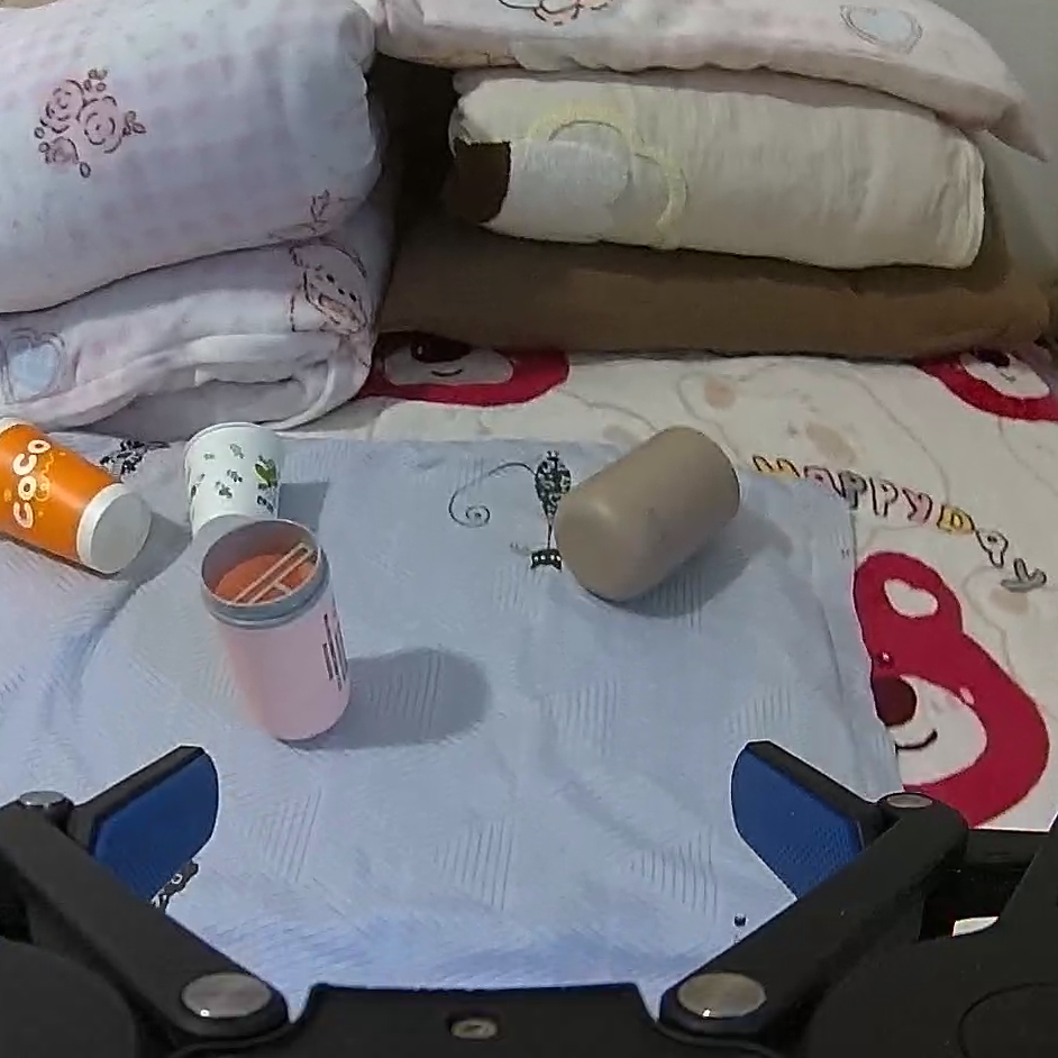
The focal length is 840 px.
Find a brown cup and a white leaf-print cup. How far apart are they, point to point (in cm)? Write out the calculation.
Brown cup: at (649, 510), depth ≈ 47.4 cm
White leaf-print cup: at (233, 474), depth ≈ 52.2 cm
Gap in the image plane ≈ 25.6 cm
Depth gap = 52.2 - 47.4 = 4.8 cm
Total distance = sqrt(gap in the image plane^2 + depth gap^2) = sqrt(25.6^2 + 4.8^2) = 26.0 cm
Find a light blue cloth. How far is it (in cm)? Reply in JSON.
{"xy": [528, 796], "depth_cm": 42.1}
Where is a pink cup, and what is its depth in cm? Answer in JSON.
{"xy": [279, 629], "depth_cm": 37.3}
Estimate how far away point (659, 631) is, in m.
0.497
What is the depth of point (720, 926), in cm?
36.3
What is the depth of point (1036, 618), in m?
0.522
